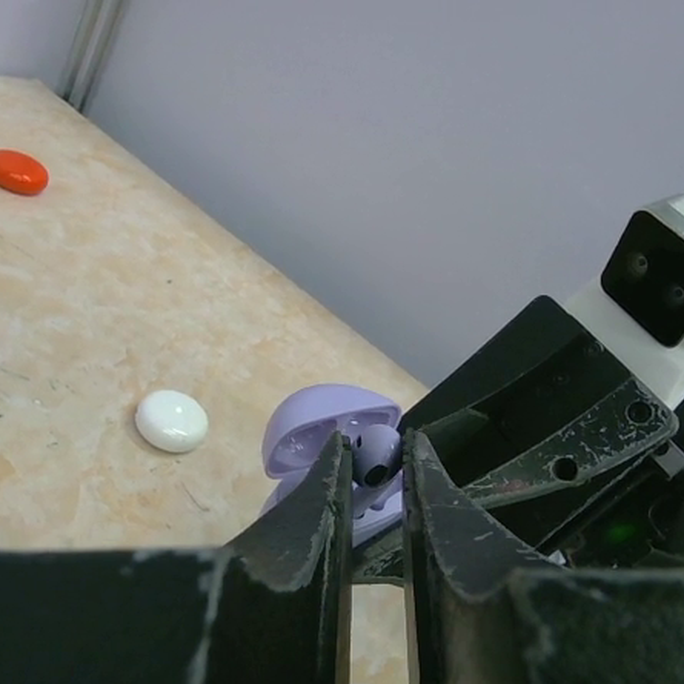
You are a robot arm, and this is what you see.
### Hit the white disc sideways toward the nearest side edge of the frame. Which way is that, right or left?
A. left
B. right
A

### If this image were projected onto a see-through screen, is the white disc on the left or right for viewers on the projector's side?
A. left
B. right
A

